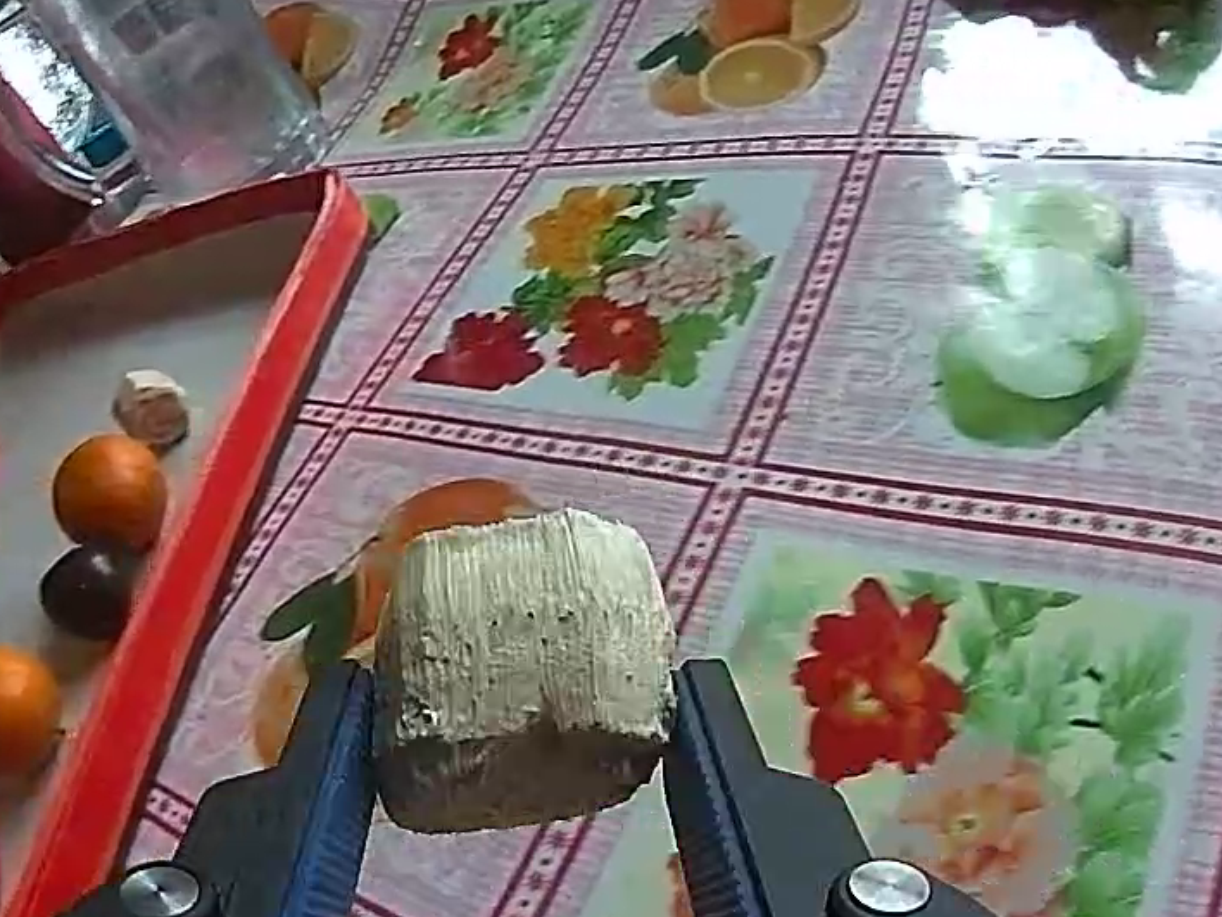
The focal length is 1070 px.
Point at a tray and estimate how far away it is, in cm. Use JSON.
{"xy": [297, 334], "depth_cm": 31.8}
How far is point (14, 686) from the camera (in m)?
0.247
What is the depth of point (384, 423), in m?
0.303
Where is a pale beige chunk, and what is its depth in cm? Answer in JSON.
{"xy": [525, 674], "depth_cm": 10.4}
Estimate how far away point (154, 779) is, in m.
0.243
